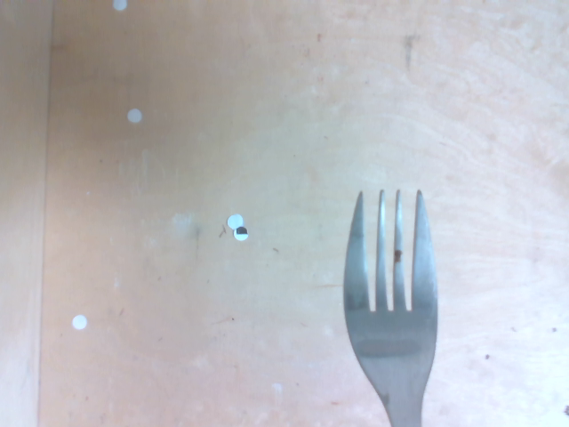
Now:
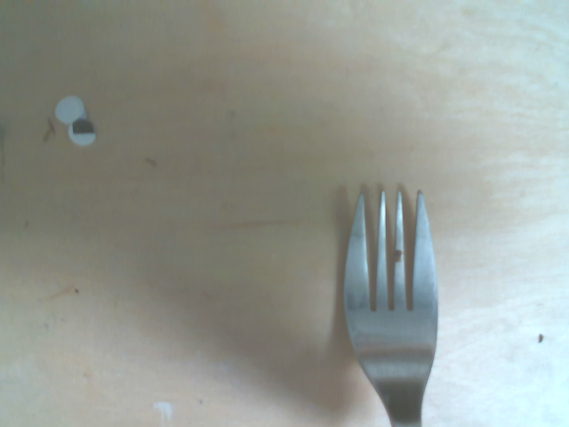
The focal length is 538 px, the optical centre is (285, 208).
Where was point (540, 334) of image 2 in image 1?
[487, 354]
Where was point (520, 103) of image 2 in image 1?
[477, 227]
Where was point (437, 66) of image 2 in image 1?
[433, 206]
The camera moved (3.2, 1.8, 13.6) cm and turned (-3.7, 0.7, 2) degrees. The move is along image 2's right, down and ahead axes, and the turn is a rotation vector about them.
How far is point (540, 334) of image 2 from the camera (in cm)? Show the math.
Match in image 1: (487, 354)
Lens distortion: small
With the camera's turn undone = (487, 354) rotated by (3.7, -0.7, -2) degrees = (481, 310)
Disparity in x = 481 - 540 = -59 px
Pixels from centre = 481 - 285 = 196 px
Depth = (focal length × move right - pixels from centre × move ahead) / disparity = (538 × 3.2 - 196 × 13.6) / (-59) = (1721.6 - 2665.6) / (-59) = -944 / (-59) = 16.0 cm
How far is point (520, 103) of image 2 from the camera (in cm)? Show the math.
Match in image 1: (477, 227)
Lens distortion: small
With the camera's turn undone = (477, 227) rotated by (3.7, -0.7, -2) degrees = (470, 186)
Disparity in y = 186 - 103 = 83 px
Pixels from centre = 186 - 208 = -22 px
Depth = (focal length × move down - pixels from centre × move ahead) / disparity = (538 × 1.8 - (-22) × 13.6) / 83 = (968.4 - (-299.2)) / 83 = 1267.6 / 83 = 15.3 cm
